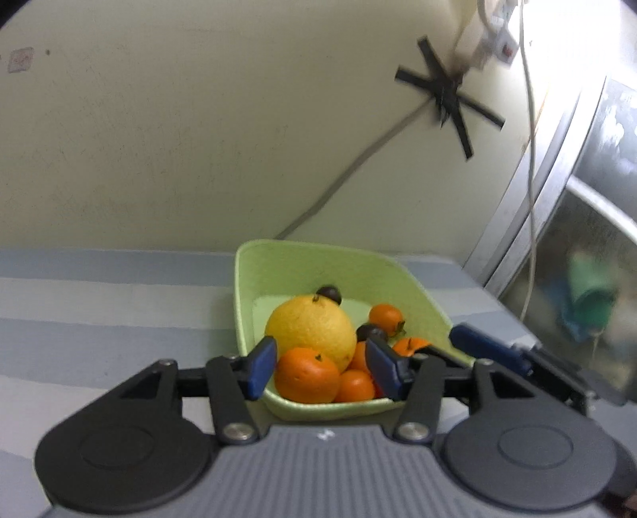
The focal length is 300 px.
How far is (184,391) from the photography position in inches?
3.43

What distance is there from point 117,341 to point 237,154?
0.210 metres

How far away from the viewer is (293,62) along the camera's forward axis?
0.235m

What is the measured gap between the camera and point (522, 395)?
6.9 cm

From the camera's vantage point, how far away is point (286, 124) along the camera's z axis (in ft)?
0.909

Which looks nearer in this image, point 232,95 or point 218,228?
point 232,95

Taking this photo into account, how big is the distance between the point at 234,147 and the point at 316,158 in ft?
0.306

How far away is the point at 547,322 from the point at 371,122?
0.501 meters

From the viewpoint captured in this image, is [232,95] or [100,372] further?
[232,95]

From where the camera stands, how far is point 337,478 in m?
0.044

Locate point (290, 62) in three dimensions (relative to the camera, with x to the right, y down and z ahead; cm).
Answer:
(-3.4, -20.6, 23.4)

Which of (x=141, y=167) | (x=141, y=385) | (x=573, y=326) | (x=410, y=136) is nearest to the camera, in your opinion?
(x=141, y=385)

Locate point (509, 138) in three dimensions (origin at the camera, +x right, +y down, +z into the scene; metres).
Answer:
(0.320, -0.235, 0.402)

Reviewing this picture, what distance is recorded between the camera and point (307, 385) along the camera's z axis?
15.1cm

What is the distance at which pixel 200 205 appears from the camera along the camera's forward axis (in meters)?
0.294

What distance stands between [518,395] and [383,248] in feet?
1.258

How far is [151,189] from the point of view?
258 mm

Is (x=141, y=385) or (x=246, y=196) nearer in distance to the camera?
(x=141, y=385)

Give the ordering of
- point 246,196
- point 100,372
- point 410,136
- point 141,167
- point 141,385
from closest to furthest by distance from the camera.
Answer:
point 141,385 < point 100,372 < point 141,167 < point 246,196 < point 410,136

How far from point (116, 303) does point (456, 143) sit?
46.1cm

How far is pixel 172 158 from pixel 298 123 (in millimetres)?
134

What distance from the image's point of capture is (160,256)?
11.44 inches

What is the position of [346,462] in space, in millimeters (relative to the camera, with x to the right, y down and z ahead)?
(4, 35, 48)
